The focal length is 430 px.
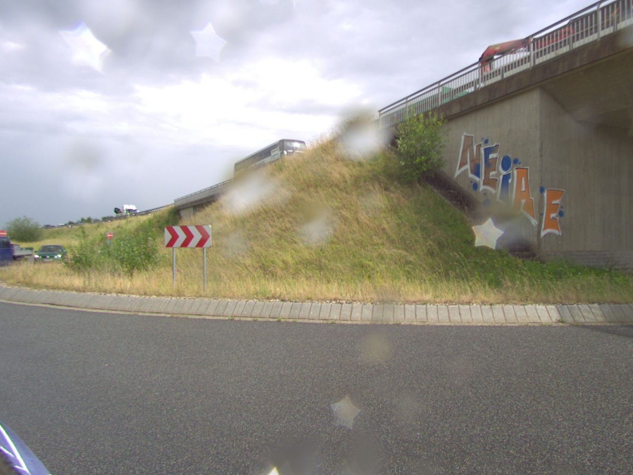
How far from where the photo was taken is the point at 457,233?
12.5 m

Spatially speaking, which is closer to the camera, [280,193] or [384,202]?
[384,202]

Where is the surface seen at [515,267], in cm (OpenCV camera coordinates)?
(529, 77, 1103)

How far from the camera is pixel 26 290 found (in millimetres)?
10712

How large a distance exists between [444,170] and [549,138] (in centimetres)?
440

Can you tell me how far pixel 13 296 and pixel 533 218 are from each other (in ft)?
47.3

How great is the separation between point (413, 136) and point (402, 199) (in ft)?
7.98

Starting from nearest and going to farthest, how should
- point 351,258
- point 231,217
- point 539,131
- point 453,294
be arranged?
point 453,294 < point 351,258 < point 539,131 < point 231,217

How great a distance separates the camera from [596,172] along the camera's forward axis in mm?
13901

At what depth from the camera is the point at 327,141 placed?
66.7ft

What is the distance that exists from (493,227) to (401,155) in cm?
399

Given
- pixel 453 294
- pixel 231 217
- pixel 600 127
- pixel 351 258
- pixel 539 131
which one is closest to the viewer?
pixel 453 294

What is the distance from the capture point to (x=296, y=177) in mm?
17783

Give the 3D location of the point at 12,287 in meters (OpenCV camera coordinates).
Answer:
(-7.93, 1.26, 11.81)

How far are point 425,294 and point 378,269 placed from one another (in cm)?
325

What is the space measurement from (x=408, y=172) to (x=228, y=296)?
8.32 metres

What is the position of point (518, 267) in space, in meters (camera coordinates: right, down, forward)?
(5.41, 0.77, 11.08)

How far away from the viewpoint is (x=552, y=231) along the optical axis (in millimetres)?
13014

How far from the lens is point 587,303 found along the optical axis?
6.84 metres

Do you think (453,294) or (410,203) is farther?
(410,203)

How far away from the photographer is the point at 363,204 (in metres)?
14.1

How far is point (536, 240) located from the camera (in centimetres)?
1295

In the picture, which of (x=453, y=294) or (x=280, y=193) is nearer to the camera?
(x=453, y=294)
